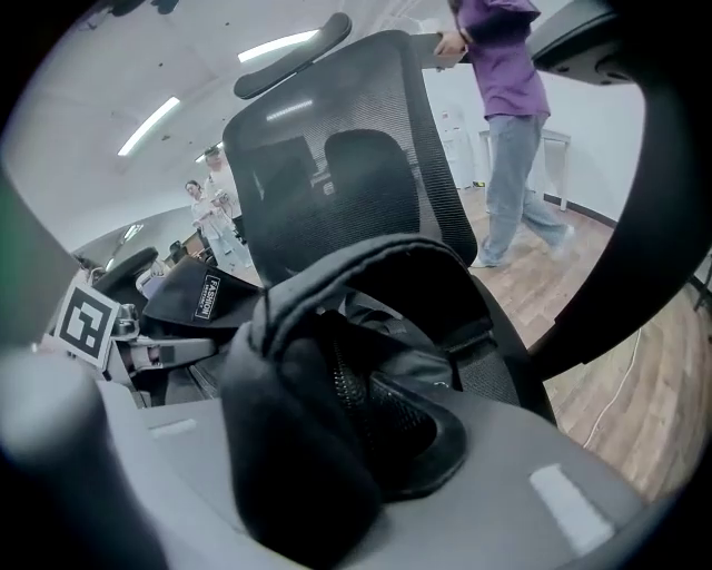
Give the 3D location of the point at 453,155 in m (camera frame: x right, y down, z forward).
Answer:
(1.399, -1.883, 1.853)

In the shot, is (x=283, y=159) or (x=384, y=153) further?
(x=283, y=159)

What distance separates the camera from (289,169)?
0.916 feet

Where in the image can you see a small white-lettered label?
(209,295)

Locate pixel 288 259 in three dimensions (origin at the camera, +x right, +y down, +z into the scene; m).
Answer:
(-0.142, -0.056, 0.338)

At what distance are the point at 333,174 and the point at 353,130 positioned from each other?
86mm

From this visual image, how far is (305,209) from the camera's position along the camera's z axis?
29.4cm

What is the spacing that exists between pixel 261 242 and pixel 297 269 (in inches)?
4.25

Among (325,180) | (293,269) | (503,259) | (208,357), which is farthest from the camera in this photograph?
(503,259)

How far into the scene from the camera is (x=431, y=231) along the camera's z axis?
0.790ft

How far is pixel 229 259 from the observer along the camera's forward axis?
9.261 ft

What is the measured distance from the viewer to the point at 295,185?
0.935 ft

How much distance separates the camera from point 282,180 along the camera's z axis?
11.41 inches

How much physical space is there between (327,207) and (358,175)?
0.253 feet

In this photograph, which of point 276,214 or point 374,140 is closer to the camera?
point 374,140

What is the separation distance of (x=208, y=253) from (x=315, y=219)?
11.994 feet

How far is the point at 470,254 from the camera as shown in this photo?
0.25 m

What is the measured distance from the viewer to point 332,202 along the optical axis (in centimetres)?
27.5
